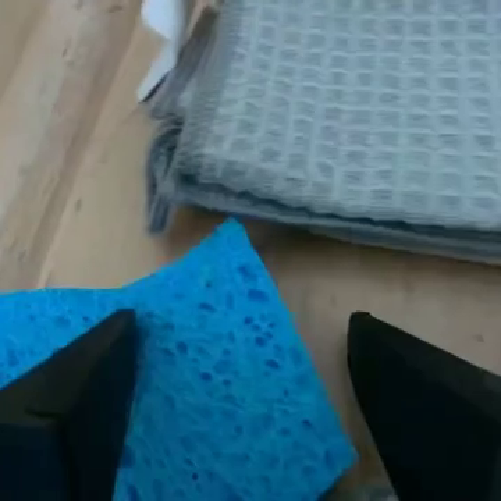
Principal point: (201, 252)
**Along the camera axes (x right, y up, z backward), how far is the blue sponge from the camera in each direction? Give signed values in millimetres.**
(-14, -27, -105)

